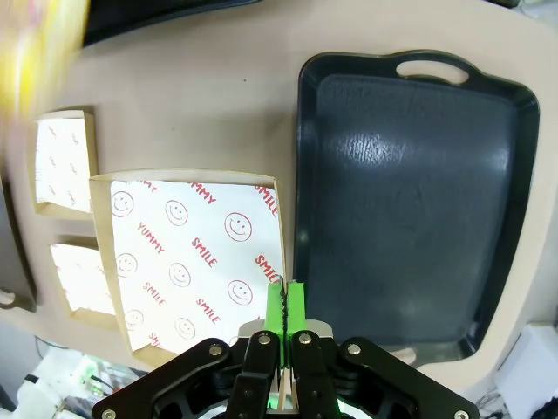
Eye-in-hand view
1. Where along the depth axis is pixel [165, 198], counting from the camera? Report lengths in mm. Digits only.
167
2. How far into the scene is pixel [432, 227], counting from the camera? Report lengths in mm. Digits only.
351
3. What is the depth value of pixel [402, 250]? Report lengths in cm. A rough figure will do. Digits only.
36
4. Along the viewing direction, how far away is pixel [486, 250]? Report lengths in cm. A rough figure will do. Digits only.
35
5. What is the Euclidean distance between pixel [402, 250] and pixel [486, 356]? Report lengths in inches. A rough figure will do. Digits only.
11
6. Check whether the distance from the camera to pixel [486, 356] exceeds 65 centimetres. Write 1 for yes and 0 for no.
0
